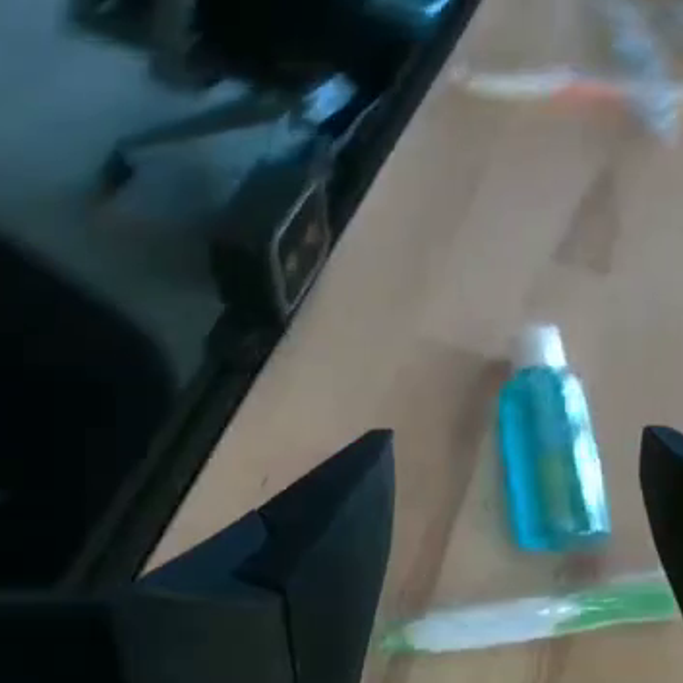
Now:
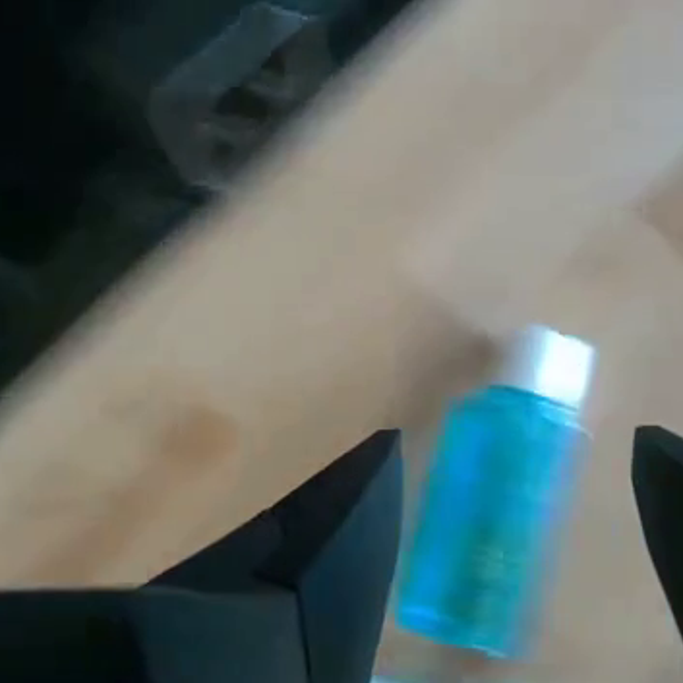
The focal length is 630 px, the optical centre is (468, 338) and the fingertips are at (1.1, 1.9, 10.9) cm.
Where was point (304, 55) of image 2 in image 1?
[316, 210]
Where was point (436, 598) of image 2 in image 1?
[535, 530]
